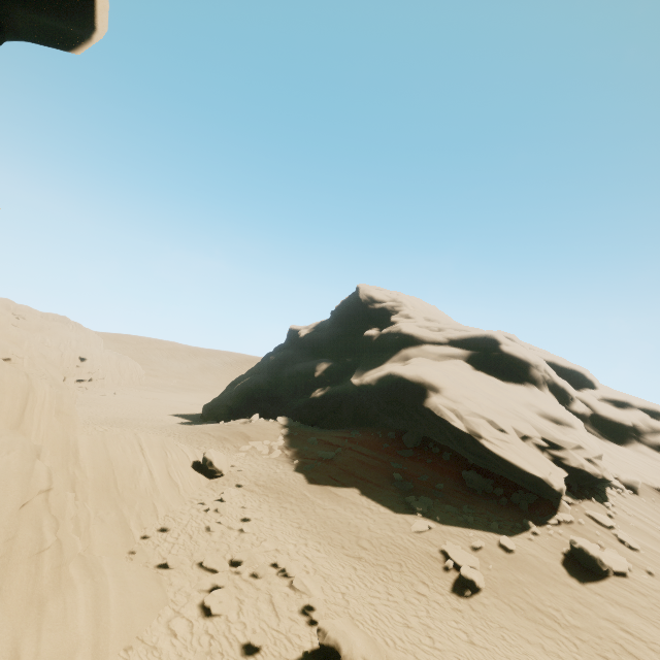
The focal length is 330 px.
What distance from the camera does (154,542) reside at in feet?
38.4

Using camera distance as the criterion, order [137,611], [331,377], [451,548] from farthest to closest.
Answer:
[331,377] → [451,548] → [137,611]

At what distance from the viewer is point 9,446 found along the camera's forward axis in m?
9.32

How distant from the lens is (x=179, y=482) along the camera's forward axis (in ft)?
55.3

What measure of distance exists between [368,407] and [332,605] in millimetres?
17671

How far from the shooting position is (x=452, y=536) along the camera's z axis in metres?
14.1

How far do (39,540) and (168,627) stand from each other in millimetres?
3683

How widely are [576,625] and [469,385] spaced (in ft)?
47.1

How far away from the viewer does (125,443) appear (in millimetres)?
16859

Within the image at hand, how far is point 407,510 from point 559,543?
252 inches

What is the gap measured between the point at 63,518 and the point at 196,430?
795 inches

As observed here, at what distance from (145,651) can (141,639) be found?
338mm

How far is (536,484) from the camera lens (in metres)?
16.6

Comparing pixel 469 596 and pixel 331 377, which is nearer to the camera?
pixel 469 596

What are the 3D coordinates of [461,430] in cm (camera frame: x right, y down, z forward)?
(749, 573, 1880)

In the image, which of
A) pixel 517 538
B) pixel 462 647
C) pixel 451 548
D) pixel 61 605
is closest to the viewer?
pixel 61 605

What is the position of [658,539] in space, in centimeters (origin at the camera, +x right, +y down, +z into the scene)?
(1599, 1021, 1606)

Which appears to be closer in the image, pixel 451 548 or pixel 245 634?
pixel 245 634

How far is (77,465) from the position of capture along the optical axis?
1319 cm

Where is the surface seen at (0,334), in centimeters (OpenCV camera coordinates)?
(-2262, 32, 2266)

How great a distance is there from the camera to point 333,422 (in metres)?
29.2

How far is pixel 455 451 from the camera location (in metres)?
21.1

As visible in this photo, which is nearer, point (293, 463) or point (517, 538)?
point (517, 538)
